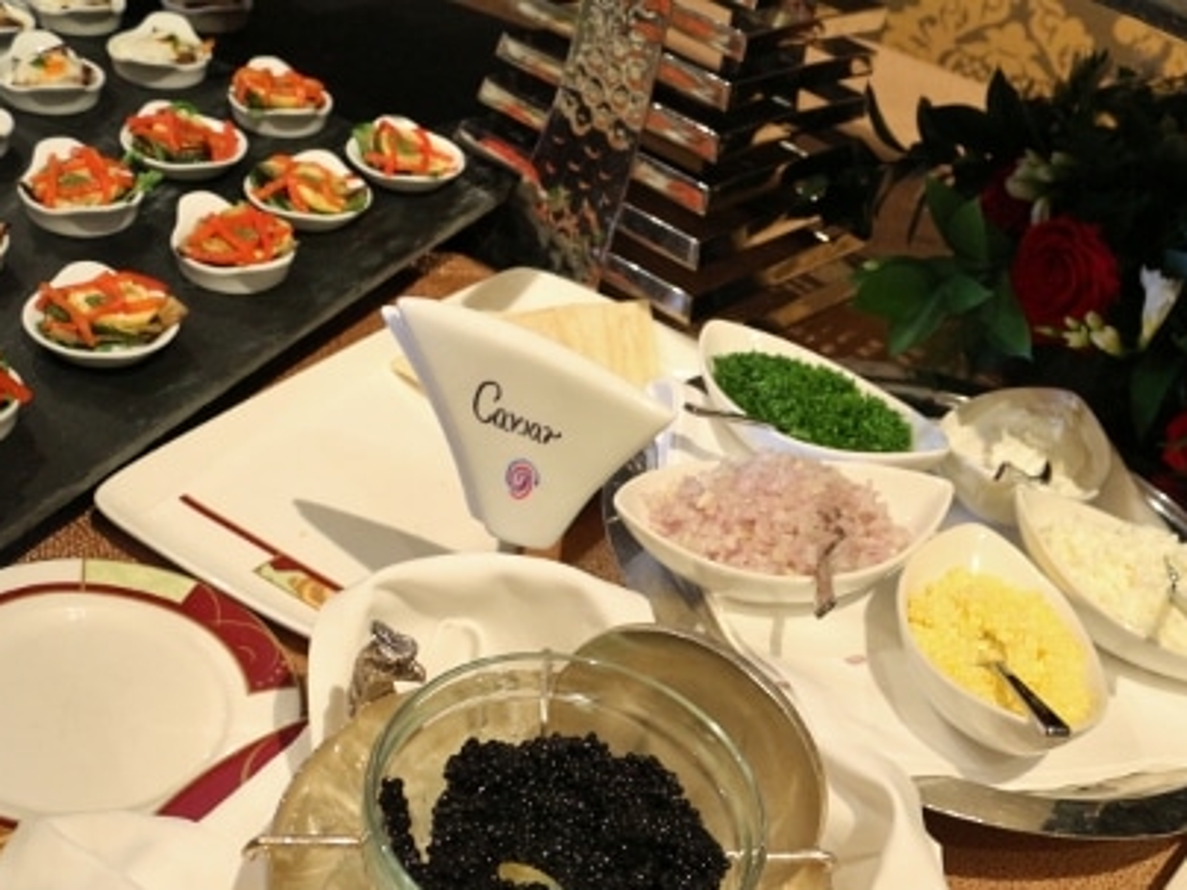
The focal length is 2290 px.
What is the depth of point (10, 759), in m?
0.993
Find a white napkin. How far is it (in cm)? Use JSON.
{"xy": [926, 744], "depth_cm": 108.0}
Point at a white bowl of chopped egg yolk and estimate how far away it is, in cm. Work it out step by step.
Location: (991, 627)
Opposite edges: (921, 547), (1070, 735)
Size in the image = sqrt((1070 - 921)**2 + (735 - 547)**2) = 240 px
Physical size ~ 11.6 cm
Distance from the camera = focal length * physical size / size in the image = 2290 * 11.6 / 240 = 110.7 cm
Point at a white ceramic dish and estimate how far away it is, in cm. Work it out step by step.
Location: (788, 591)
Opposite edges: (641, 541), (941, 521)
Size in the image = sqrt((941 - 641)**2 + (541 - 521)**2) = 301 px
Physical size ~ 15.4 cm
Distance from the camera = focal length * physical size / size in the image = 2290 * 15.4 / 301 = 117.2 cm
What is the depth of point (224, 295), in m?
1.285
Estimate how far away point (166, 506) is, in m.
1.134
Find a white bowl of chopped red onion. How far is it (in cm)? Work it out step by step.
Location: (783, 524)
Opposite edges: (627, 524), (941, 521)
Size in the image = sqrt((941 - 627)**2 + (524 - 521)**2) = 314 px
Physical size ~ 15.4 cm
Distance from the camera = focal length * physical size / size in the image = 2290 * 15.4 / 314 = 112.3 cm
